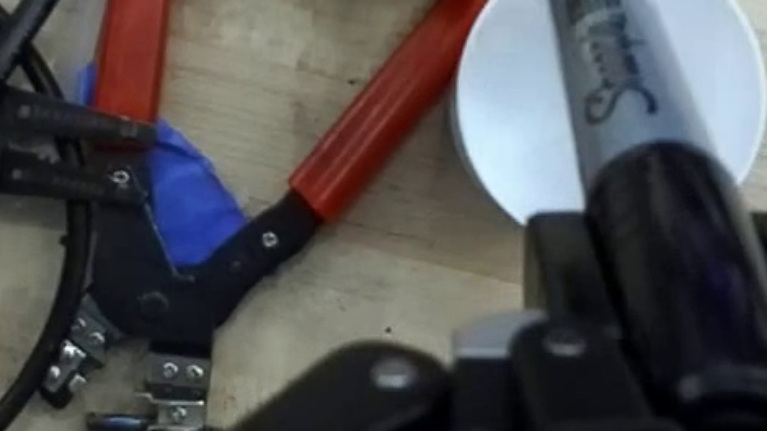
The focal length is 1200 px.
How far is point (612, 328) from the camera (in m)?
0.138
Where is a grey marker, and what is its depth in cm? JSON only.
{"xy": [630, 102], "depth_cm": 18.0}
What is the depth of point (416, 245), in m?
0.357
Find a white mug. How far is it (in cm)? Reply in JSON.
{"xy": [514, 139], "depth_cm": 28.1}
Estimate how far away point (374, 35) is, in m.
0.354
